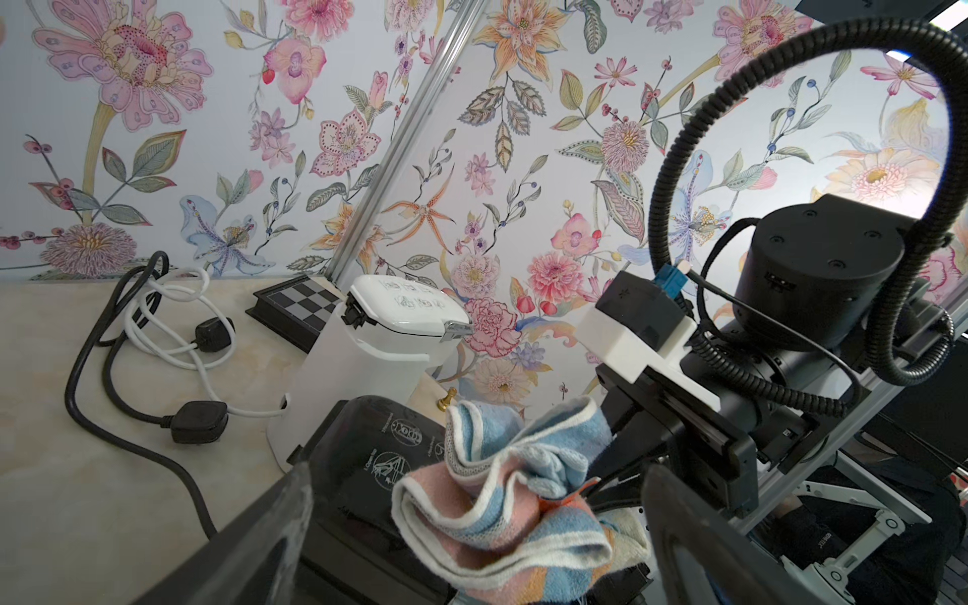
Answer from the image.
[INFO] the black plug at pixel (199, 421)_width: 4.2 centimetres
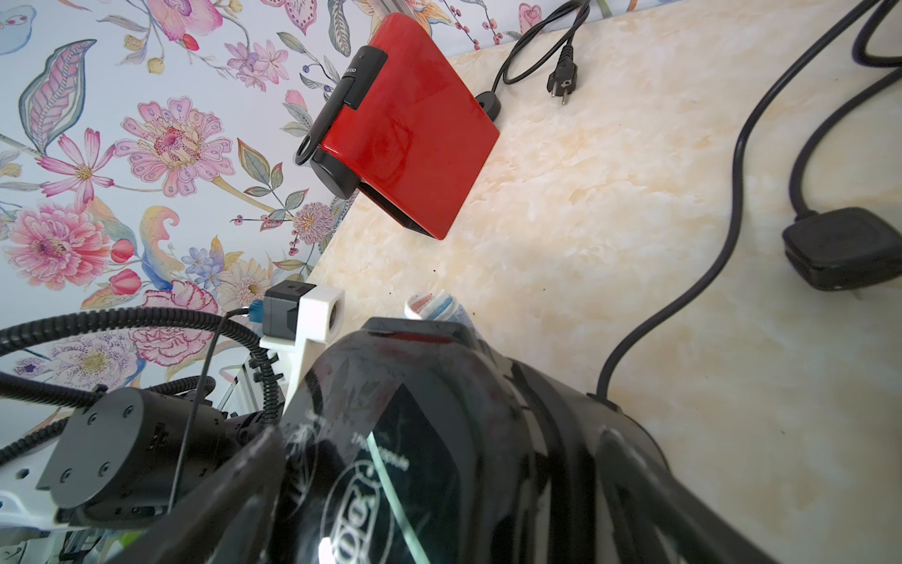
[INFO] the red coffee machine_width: 21.3 centimetres
